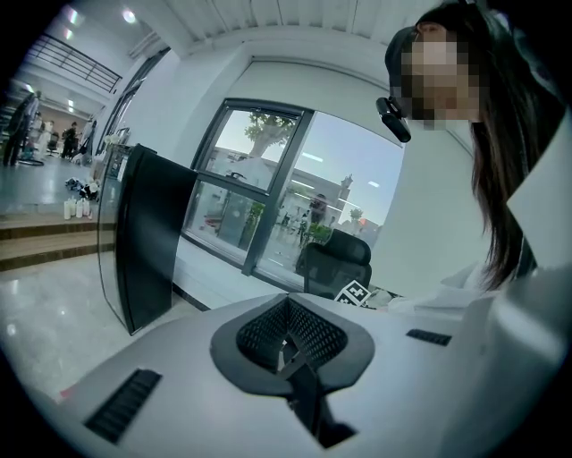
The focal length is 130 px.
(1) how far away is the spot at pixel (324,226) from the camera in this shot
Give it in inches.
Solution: The depth is 41.9 in.
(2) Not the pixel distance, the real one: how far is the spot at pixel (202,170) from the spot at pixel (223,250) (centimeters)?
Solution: Somewhere around 84.0 cm.
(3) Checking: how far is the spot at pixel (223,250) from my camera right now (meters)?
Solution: That's 1.240 m.
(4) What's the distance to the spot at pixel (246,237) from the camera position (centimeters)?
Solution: Around 120.7 cm.
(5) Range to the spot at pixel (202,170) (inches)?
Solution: It's roughly 46.1 in from the lens.
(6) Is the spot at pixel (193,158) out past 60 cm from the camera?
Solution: yes
